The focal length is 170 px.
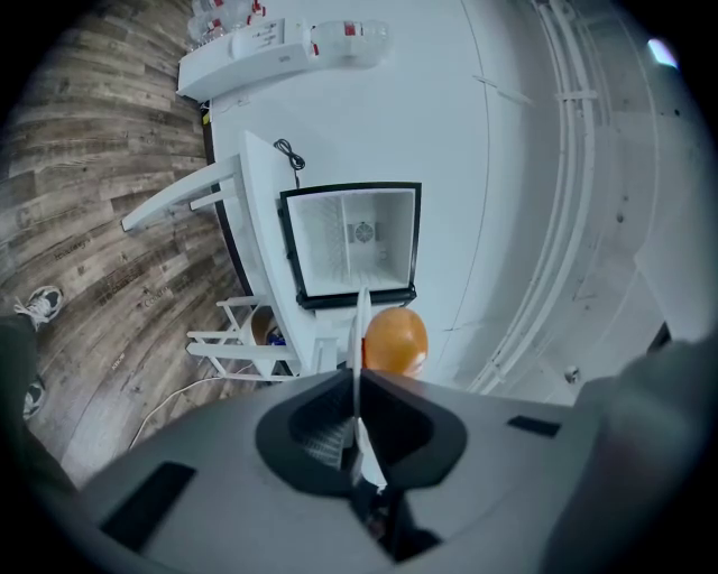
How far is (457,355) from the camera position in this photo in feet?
6.980

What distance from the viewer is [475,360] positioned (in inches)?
88.69

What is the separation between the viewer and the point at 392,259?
810 millimetres

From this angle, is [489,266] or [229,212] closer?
[229,212]

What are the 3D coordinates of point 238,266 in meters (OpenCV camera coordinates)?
(-0.972, -0.177, 1.218)

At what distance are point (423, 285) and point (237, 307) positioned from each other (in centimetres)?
158.3

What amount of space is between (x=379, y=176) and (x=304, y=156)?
0.501 m

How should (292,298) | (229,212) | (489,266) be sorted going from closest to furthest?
(292,298), (229,212), (489,266)

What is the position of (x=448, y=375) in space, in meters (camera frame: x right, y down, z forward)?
(1.485, 1.428, 2.398)

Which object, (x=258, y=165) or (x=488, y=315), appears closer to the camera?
(x=258, y=165)

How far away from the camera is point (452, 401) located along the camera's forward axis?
0.060 m

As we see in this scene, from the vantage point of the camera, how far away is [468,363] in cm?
227.8

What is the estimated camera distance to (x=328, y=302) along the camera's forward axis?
658 millimetres

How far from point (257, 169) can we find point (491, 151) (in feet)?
5.287

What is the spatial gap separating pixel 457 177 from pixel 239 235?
1.698 meters

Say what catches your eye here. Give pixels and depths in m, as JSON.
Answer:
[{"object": "fridge", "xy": [352, 242], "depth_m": 0.777}]

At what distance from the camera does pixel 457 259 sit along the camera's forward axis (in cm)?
136.8

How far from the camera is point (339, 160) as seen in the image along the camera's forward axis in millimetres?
924
